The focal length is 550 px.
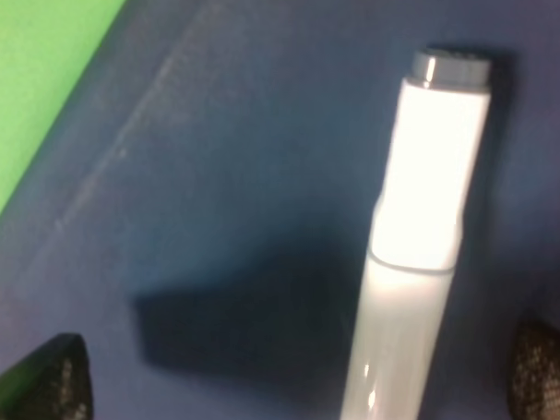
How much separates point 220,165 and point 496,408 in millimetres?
83

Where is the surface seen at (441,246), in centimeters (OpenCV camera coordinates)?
(3.0, 0.7, 10.6)

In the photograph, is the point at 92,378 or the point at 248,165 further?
the point at 92,378

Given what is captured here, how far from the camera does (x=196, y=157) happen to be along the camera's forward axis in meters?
0.121

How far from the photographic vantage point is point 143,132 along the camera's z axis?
0.399 ft

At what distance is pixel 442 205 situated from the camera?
103 millimetres

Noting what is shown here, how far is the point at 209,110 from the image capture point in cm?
11.6

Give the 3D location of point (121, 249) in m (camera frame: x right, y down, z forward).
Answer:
(-0.038, 0.010, 0.134)

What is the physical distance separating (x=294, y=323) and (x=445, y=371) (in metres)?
0.036

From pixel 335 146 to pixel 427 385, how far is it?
0.060m

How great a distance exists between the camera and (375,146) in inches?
4.40

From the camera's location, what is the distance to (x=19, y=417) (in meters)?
0.088

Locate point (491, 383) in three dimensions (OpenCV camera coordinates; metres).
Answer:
(0.047, 0.039, 0.126)

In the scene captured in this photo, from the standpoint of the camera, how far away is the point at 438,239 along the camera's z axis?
10.5 centimetres

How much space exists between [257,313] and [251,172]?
0.035m

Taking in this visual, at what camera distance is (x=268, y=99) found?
4.44 inches

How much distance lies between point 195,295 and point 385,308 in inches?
1.85

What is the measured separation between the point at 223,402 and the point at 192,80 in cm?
8.1

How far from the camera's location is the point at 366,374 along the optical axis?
118 millimetres

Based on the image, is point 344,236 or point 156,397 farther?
point 156,397

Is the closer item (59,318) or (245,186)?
(245,186)
